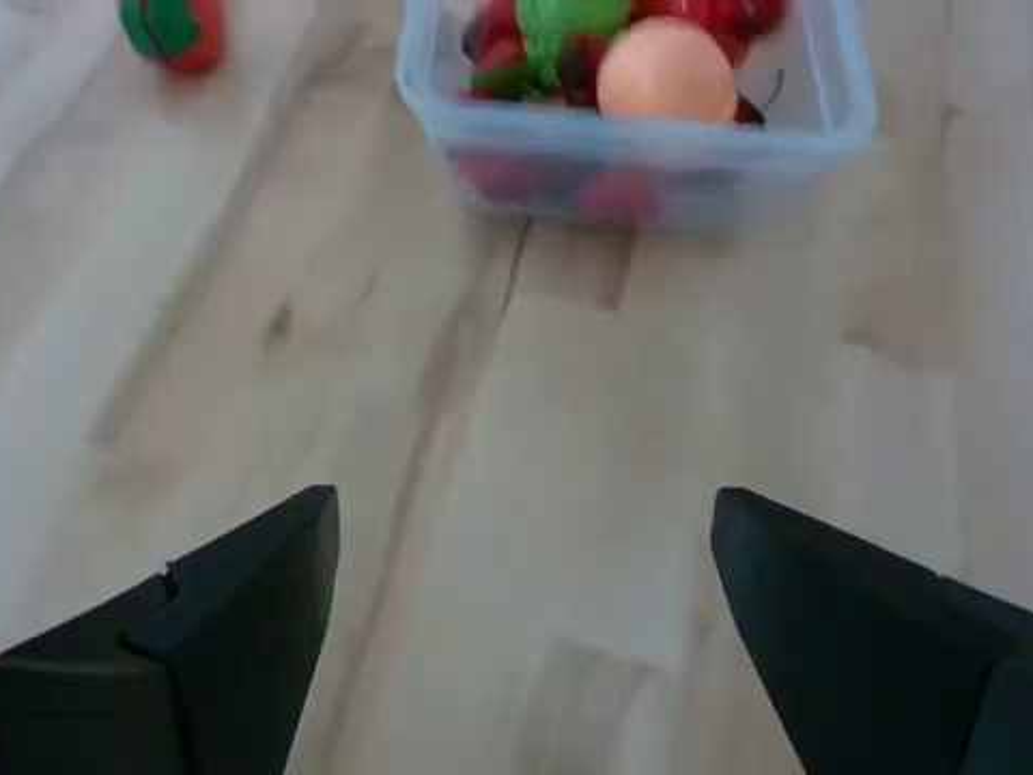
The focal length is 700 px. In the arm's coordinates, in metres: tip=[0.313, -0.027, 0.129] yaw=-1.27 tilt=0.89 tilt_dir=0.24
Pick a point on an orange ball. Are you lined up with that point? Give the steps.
Orange ball: pixel (666, 78)
Going straight down, the gripper lands at: (470, 665)
Error right in the image ≈ 0.070 m
Error up in the image ≈ 0.195 m
Image right, in the arm's axes = (cos(yaw), sin(yaw)) = (cos(-1.27), sin(-1.27)) = (0.296, -0.955)
Image up, in the arm's axes = (-sin(yaw), cos(yaw)) = (0.955, 0.296)
Move = error right · image right + error up · image up = 0.070 · (0.296, -0.955) + 0.195 · (0.955, 0.296) = (0.207, -0.009) m
Goal = tip + move = (0.313, -0.027) + (0.207, -0.009) = (0.520, -0.036) m
Distance to move = √(0.207² + (-0.009)²) = 0.207 m
Lined up (within 0.02 m)? 0.207 ≥ 0.02, so no
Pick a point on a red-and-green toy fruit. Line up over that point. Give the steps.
Red-and-green toy fruit: pixel (188, 54)
Going straight down, the gripper lands at: (470, 665)
Error right in the image ≈ -0.133 m
Error up in the image ≈ 0.265 m
Image right, in the arm's axes = (cos(yaw), sin(yaw)) = (cos(-1.27), sin(-1.27)) = (0.296, -0.955)
Image up, in the arm's axes = (-sin(yaw), cos(yaw)) = (0.955, 0.296)
Move = error right · image right + error up · image up = -0.133 · (0.296, -0.955) + 0.265 · (0.955, 0.296) = (0.214, 0.205) m
Goal = tip + move = (0.313, -0.027) + (0.214, 0.205) = (0.527, 0.178) m
Distance to move = √(0.214² + 0.205²) = 0.296 m
Lined up already (within 0.02 m)? 0.296 ≥ 0.02, so no
